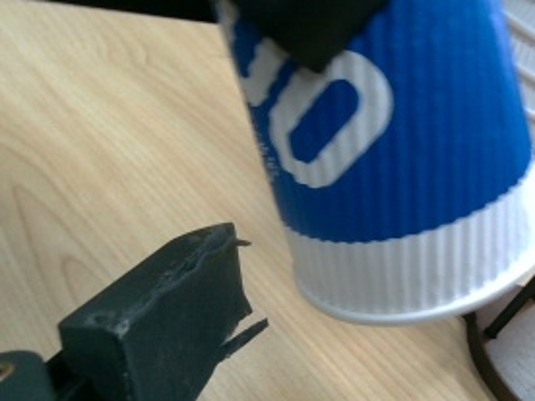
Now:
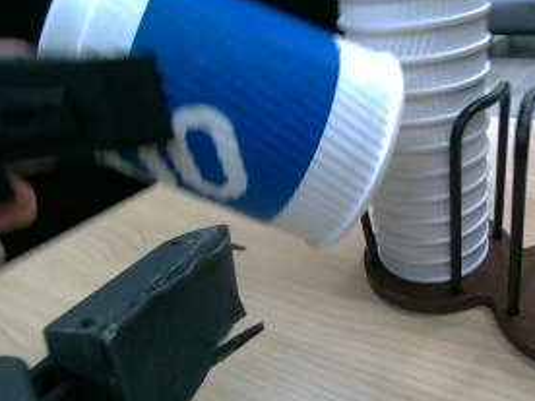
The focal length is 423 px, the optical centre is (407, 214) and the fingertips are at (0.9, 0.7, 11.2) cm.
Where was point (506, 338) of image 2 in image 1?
[471, 354]
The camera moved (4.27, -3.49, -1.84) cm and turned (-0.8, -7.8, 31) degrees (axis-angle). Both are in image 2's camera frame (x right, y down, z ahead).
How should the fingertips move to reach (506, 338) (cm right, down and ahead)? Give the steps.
Same point in image 1: (471, 354)
Lens distortion: small
With the camera's turn undone = (471, 354) rotated by (0.8, 7.8, -31) degrees = (593, 283)
Shift in x = 593 − 506 = 87 px
Pixels from centre = 593 − 407 = 186 px
Depth = (focal length × move right − pixels from centre × move ahead) / shift = (423 × 4.27 − 186 × (-1.84)) / 87 = (1806.21 − (-342.24)) / 87 = 2148.45 / 87 = 24.7 cm
Right of the camera = (x − centre x) × depth / focal length = (506 − 407) × 24.7 / 423 = 5.8 cm
Down from the camera = (y − centre y) × depth / focal length = (338 − 214) × 24.7 / 423 = 7.2 cm
Offset = (right, down, depth) − fingertips = (5.8, 7.2, 24.7) − (0.9, 0.7, 11.2) = (4.9, 6.5, 13.5) cm
Would the fingertips close on that exact spot? no
